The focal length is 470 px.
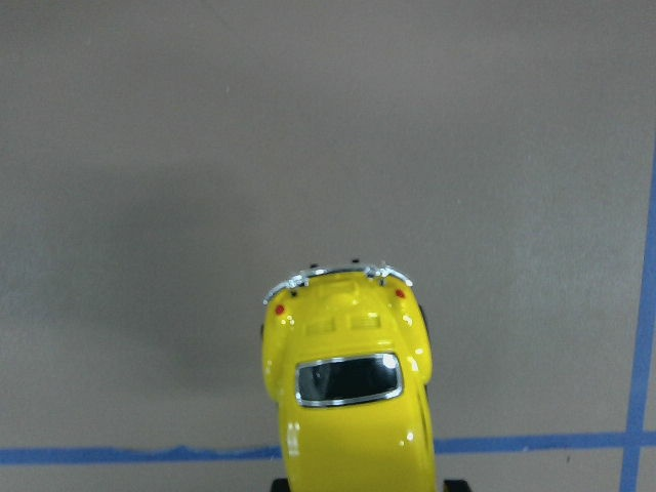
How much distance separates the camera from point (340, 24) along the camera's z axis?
0.733 feet

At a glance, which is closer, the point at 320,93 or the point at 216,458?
the point at 320,93

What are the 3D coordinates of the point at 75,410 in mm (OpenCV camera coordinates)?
(-132, 87, 250)

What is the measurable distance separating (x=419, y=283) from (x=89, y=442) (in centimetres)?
19.4

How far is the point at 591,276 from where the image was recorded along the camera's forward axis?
0.252m

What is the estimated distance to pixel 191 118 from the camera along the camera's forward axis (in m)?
0.226

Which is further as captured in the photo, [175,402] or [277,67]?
[175,402]

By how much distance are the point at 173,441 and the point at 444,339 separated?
15.5cm

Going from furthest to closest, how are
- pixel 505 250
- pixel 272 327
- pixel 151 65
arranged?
pixel 505 250 → pixel 151 65 → pixel 272 327

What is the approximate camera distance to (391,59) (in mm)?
228

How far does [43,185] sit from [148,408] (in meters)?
0.125

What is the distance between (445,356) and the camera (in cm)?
25.4

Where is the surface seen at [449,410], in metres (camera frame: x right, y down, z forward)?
(0.067, 0.090, 0.259)

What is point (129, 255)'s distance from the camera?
0.235 metres

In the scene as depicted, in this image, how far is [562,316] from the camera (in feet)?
0.837

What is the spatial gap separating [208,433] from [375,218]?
14.5 cm

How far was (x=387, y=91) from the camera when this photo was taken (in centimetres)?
23.0

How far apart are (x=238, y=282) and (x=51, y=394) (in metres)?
0.115

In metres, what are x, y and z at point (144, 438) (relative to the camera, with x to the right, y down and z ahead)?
(-0.097, 0.103, 0.253)

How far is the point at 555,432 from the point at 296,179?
0.200 m

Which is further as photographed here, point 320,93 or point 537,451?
point 537,451

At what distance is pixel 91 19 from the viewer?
0.707 ft

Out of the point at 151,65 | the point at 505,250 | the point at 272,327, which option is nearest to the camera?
the point at 272,327
